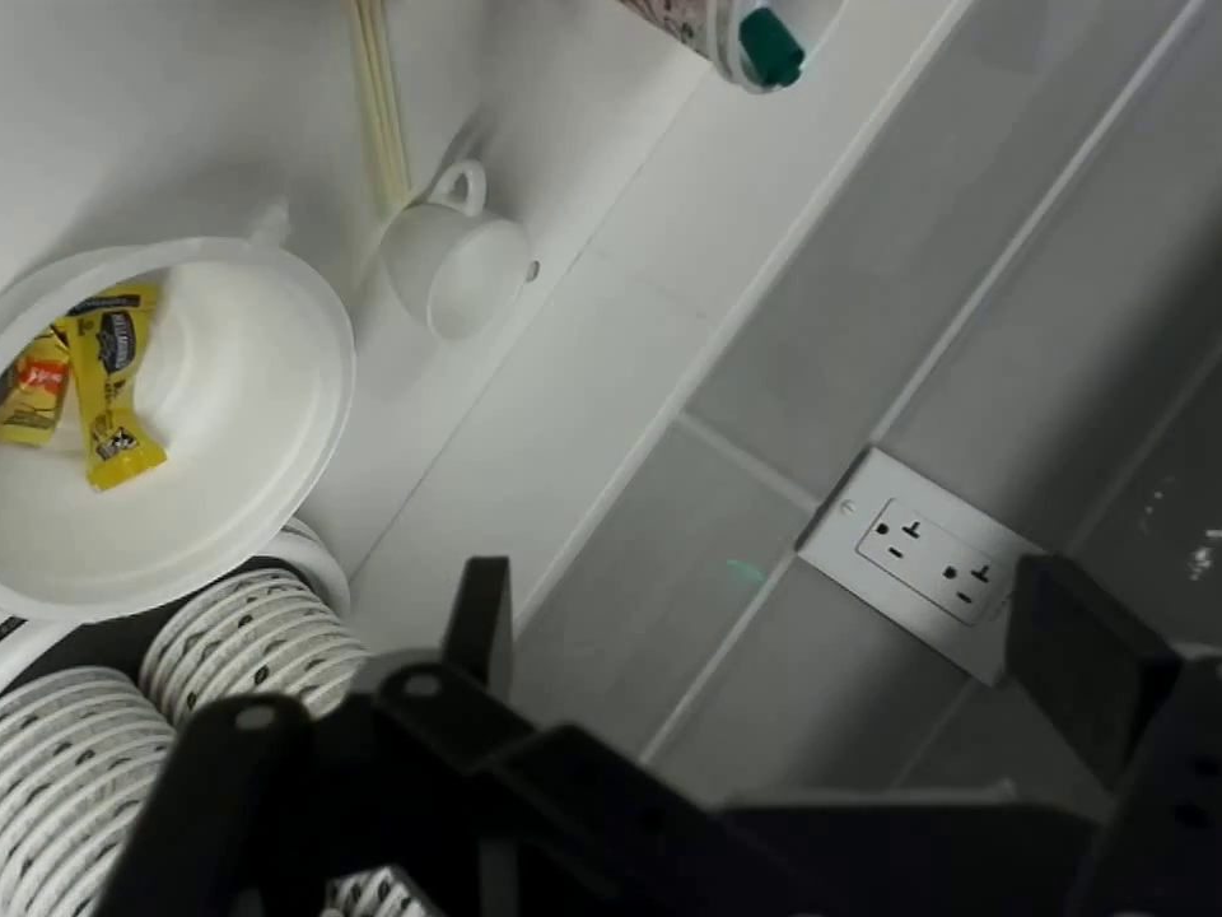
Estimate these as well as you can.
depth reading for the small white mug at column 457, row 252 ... 16.5 in
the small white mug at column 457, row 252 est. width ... 2.3 in
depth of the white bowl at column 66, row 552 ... 13.8 in
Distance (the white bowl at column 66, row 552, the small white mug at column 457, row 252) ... 7.8 in
